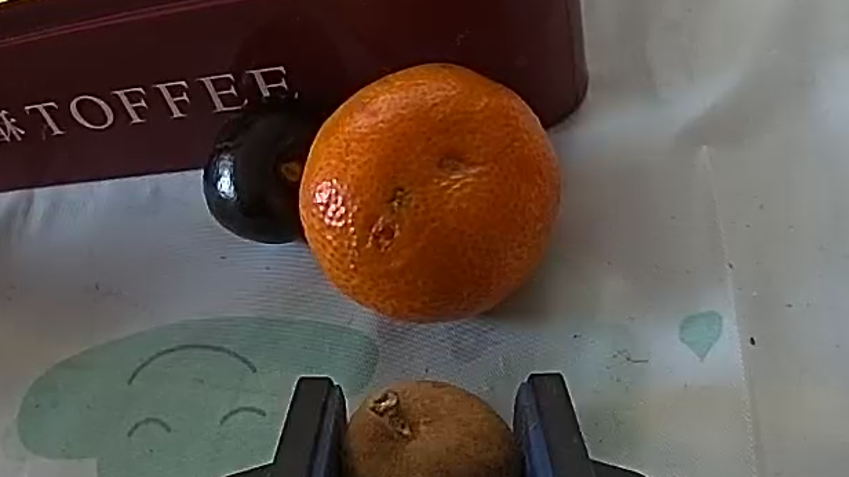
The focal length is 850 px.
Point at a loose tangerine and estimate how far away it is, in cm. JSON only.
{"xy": [429, 189], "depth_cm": 12.3}
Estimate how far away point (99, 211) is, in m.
0.18
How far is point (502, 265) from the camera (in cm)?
12.6
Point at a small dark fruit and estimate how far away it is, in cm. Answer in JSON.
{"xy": [257, 173], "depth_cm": 14.9}
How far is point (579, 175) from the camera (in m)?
0.16
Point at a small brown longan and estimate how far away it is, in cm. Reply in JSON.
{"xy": [429, 466], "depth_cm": 10.0}
